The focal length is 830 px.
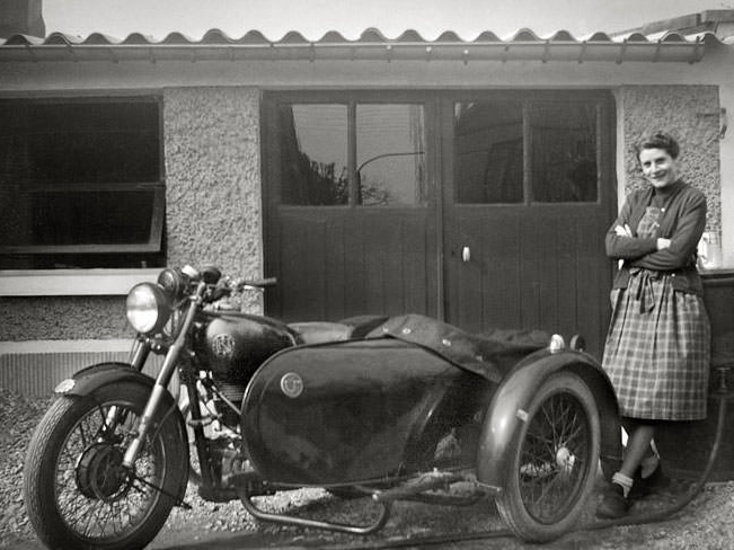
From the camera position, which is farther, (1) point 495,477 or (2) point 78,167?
(2) point 78,167

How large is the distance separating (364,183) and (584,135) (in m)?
1.70

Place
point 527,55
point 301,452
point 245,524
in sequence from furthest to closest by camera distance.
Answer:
1. point 527,55
2. point 245,524
3. point 301,452

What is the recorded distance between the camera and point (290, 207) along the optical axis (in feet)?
20.0

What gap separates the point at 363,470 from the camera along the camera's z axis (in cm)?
351

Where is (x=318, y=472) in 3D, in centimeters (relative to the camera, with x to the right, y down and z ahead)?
(-20, 82, 343)

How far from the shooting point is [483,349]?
3.80 meters

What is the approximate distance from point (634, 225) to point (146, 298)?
8.27 ft

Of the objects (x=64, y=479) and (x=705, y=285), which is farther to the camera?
(x=705, y=285)

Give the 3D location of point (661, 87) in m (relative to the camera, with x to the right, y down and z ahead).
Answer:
(2.18, -1.39, 6.17)

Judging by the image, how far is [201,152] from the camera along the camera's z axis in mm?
6004

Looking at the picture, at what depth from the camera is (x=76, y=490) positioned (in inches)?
143

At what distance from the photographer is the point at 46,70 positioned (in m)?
6.03

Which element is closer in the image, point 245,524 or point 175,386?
point 245,524

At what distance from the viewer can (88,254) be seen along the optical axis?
243 inches

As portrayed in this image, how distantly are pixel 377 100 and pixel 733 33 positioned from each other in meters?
2.66

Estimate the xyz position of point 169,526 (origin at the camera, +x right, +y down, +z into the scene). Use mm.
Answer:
(-995, 1270, 4189)

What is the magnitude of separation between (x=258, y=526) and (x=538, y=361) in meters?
1.60

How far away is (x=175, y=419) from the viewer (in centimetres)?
358

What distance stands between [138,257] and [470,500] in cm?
338

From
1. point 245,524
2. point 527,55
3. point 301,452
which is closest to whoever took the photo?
point 301,452

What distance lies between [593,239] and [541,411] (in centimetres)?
259

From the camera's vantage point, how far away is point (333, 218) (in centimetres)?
611
